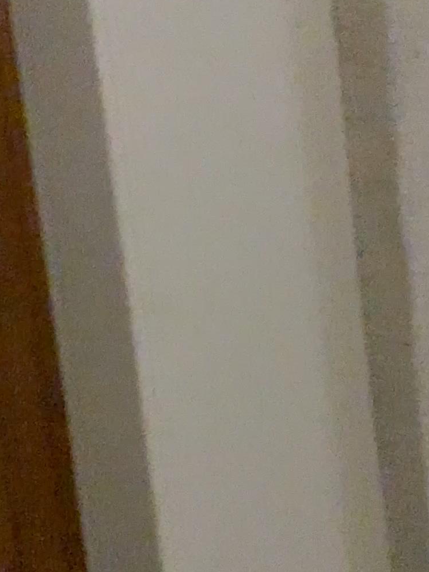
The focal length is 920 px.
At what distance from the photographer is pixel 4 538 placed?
5.11 feet

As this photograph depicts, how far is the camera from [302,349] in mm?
1635

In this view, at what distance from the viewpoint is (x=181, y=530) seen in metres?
1.47

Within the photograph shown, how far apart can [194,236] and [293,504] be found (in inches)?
20.3

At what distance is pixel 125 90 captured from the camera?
139cm

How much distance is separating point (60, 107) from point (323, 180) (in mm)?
498

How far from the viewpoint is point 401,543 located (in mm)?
1669

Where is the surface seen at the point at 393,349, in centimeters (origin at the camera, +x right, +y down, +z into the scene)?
(31, 11, 163)

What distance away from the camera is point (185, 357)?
1475mm

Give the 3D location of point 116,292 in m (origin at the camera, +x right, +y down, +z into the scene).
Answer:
(-0.15, 0.01, 1.40)

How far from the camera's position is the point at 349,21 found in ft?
5.16

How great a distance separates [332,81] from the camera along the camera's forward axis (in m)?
1.63

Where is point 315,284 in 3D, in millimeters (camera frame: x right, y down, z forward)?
(180, -3, 1650)

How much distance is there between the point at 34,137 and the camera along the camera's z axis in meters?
1.49

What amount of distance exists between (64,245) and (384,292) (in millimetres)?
562
